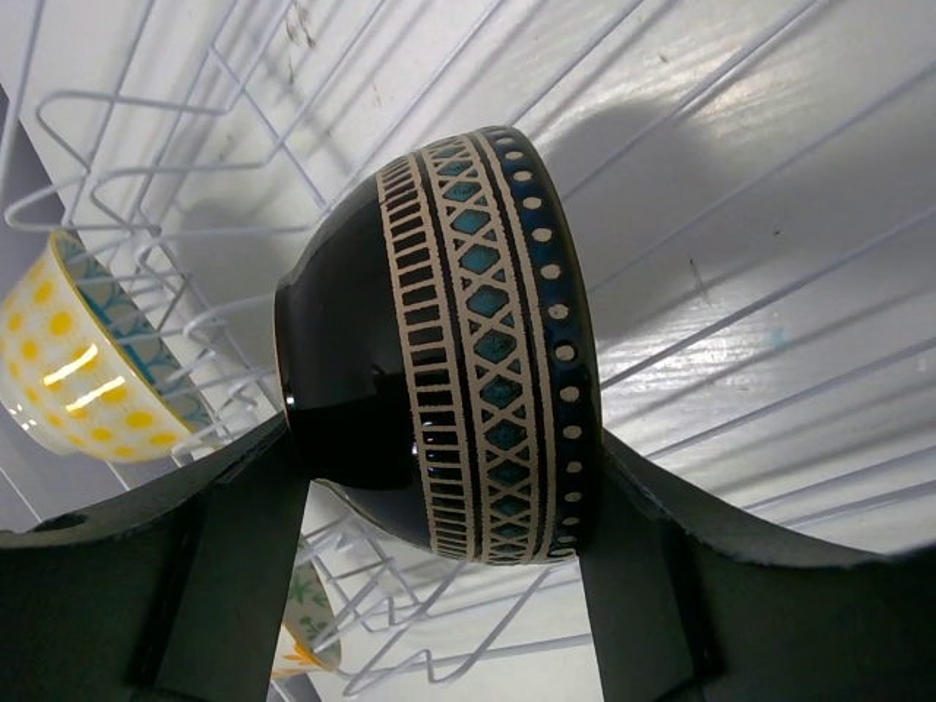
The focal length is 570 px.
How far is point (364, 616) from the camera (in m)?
0.376
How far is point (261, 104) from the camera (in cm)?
25.8
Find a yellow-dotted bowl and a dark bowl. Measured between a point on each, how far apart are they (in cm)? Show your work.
Yellow-dotted bowl: pixel (92, 380), depth ≈ 22.3 cm
Dark bowl: pixel (436, 342), depth ≈ 10.0 cm
Gap across the image ≈ 14.2 cm
Depth gap = 22.3 - 10.0 = 12.3 cm
Distance = sqrt(gap across the image^2 + depth gap^2) = sqrt(14.2^2 + 12.3^2) = 18.8 cm
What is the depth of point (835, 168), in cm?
16.4
